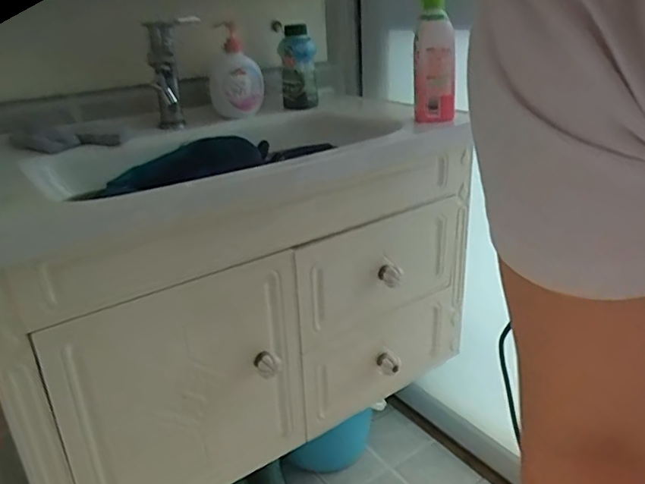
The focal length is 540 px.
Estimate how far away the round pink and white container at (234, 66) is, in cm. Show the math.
Edge pixels: (231, 21), (231, 118)
Actual span: about 18.2 cm
Apparent span = 118 - 21 = 97 px
Distance from the camera = focal length * actual span / apparent span = 540 * 18.2 / 97 = 101.3 cm
